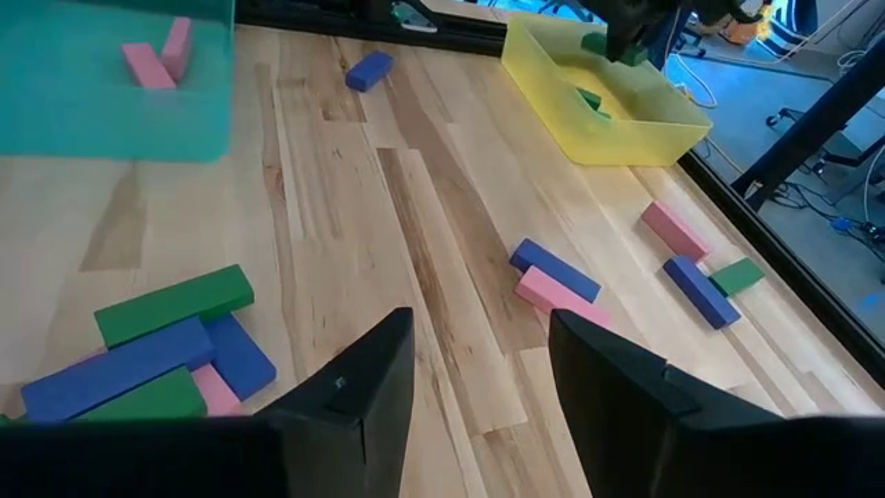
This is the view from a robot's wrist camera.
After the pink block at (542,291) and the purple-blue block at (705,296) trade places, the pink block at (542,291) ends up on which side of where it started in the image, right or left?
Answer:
right
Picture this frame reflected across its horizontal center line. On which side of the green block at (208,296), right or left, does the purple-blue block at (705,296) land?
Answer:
right
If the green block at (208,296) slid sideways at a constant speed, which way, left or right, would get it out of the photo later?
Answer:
right
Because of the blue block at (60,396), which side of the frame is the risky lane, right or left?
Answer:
left
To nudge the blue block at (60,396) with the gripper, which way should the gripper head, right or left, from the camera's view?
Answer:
left
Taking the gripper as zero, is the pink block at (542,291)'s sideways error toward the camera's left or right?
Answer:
right
